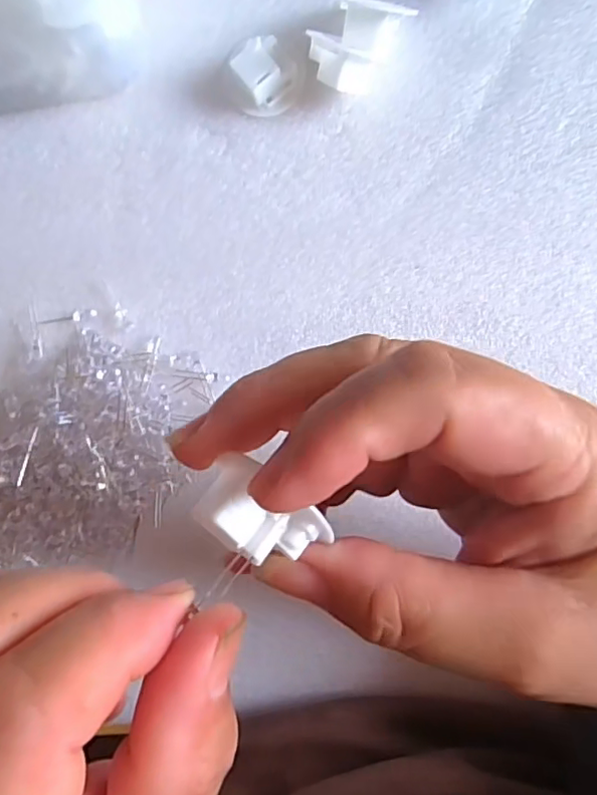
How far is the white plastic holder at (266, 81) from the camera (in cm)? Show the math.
Edges: (261, 35), (261, 117)
Real size ≈ 3.3 cm
Size in the image = 117 - 35 = 82 px
Focal length ≈ 570 px
Depth = focal length · real size / size in the image = 570 · 3.3 / 82 = 22.9 cm
